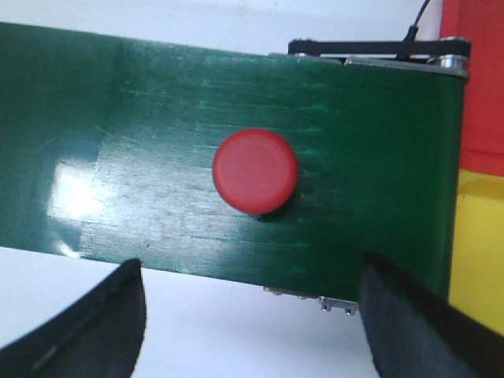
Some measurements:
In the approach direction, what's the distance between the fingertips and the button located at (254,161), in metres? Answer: 0.066
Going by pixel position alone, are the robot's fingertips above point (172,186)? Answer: no
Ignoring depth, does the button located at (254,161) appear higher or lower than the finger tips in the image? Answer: higher
